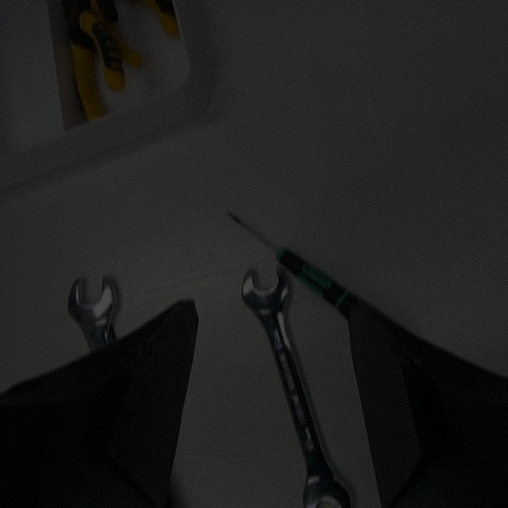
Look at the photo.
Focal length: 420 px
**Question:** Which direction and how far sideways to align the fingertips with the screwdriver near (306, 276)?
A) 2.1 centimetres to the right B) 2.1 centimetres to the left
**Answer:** A

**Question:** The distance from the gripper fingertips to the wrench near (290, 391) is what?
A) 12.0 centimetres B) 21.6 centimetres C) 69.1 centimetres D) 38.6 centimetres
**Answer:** A

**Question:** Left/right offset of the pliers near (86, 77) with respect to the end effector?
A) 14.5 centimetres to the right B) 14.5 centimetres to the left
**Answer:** B

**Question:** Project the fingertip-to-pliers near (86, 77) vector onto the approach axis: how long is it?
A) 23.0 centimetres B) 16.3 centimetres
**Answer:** A

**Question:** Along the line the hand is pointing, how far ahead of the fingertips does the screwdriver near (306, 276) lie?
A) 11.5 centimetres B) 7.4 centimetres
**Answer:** B

